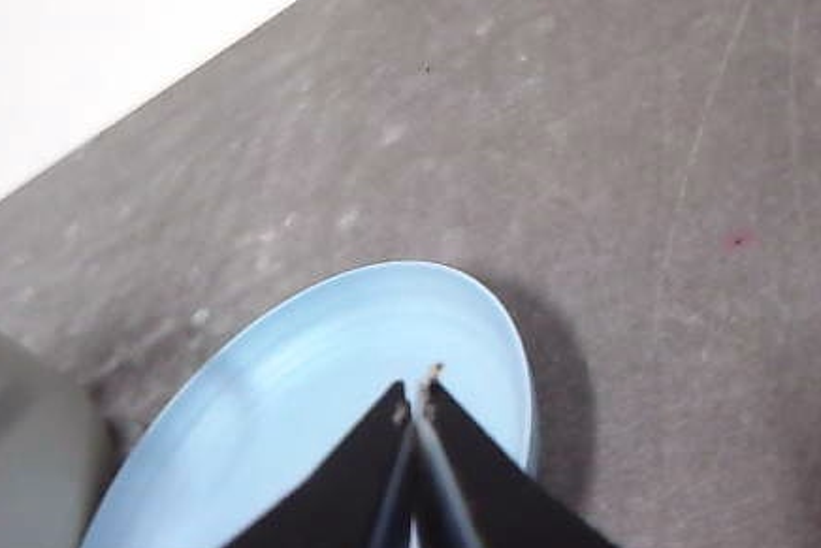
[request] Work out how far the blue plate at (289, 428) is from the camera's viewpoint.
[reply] approx. 34.6 centimetres
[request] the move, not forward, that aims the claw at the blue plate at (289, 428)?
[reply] left 5.1 centimetres, then down 12.5 centimetres
